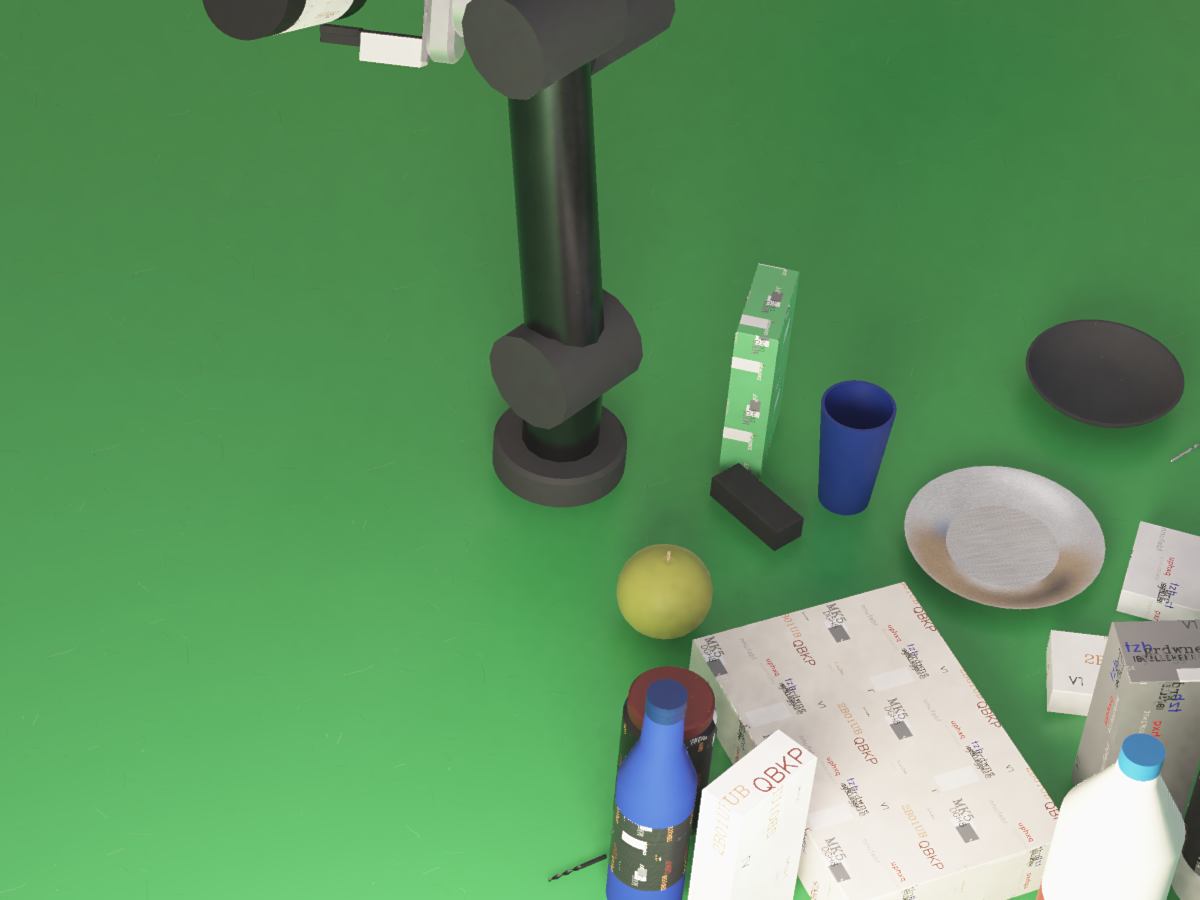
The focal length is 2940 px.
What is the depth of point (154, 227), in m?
2.831
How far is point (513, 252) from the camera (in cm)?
283.7
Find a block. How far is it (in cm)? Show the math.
Location: (756, 506)
Edges: (718, 474), (794, 539)
Span in pixels = sqrt((794 - 718)^2 + (539 - 474)^2) = 100 px
Physical span: about 9.0 cm
Distance = focal length * physical span / span in pixels = 2940 * 9.0 / 100 = 264.6 cm
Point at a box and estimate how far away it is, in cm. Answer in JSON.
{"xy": [1147, 700], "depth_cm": 224.1}
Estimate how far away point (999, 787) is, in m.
2.309
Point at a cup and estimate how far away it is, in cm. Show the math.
Location: (852, 443)
Edges: (852, 514), (860, 381)
Span in pixels = sqrt((860 - 852)^2 + (514 - 381)^2) = 133 px
Physical span: about 11.9 cm
Distance = focal length * physical span / span in pixels = 2940 * 11.9 / 133 = 263.1 cm
